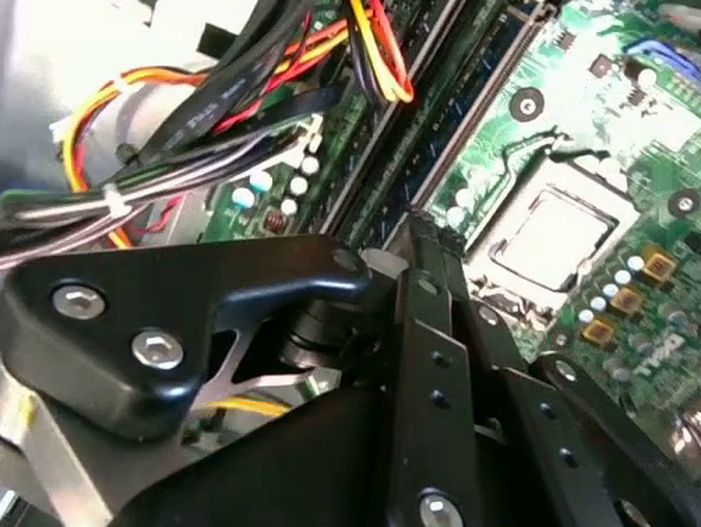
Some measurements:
Tell me how far into the scene the spot at (400,120) sits, measured from the camera. I need it in meters.
0.186
Tell me how far into the scene the spot at (239,457) sits, measured from the camera. I need it in meters.
0.067
Tell me how far into the scene the spot at (482,94) sits, measured from the camera. I need it in meters.
0.169
Tell me how far into the scene the spot at (116,88) sits, measured from the camera. I need it in meters.
0.184
Tell me how far into the scene the spot at (589,298) sits, measured from the camera. I need it in meters.
0.222
Tell me how far into the scene the spot at (341,108) sits, measured from the camera. I need it in meters.
0.182
What's the depth of the spot at (305,418) in this frame? I need it in meters.
0.077
